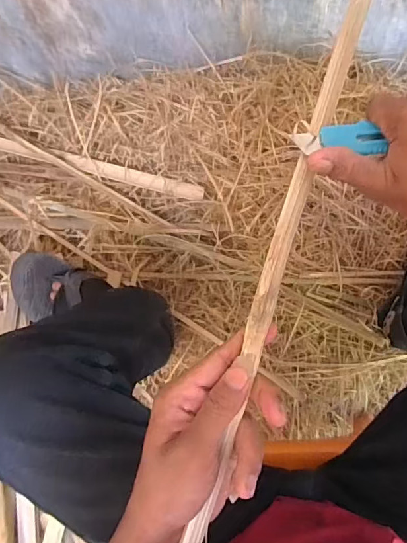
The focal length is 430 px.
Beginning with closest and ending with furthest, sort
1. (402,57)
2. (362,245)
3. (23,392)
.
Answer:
(23,392), (402,57), (362,245)

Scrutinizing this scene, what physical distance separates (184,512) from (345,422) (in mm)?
570

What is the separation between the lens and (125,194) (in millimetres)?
881

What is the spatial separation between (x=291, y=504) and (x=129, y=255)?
556 mm

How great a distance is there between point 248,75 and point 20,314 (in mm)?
579

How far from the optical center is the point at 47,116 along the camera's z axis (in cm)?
92.1

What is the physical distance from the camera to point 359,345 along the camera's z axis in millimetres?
752

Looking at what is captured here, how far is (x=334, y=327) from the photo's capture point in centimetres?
76.9

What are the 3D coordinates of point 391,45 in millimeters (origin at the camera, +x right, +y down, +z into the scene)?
(291, -345, 651)

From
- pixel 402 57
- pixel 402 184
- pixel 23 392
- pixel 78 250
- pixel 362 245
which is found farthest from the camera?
pixel 78 250

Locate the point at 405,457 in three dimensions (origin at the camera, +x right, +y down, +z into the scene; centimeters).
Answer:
(22.0, 20.2, 43.7)

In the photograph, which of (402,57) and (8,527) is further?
(8,527)

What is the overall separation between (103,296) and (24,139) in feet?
1.305

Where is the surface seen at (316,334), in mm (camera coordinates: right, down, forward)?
(208, 116, 764)

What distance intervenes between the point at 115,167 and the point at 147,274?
0.219 metres

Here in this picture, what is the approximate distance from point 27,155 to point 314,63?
1.912ft

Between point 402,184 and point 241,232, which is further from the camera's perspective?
point 241,232

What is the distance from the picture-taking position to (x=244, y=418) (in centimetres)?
28.0

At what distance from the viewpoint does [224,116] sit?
0.763m

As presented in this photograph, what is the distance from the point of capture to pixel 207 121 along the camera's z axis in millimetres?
789

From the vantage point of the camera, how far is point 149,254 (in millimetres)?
870

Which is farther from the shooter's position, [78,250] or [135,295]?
[78,250]

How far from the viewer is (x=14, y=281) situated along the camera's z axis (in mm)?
790
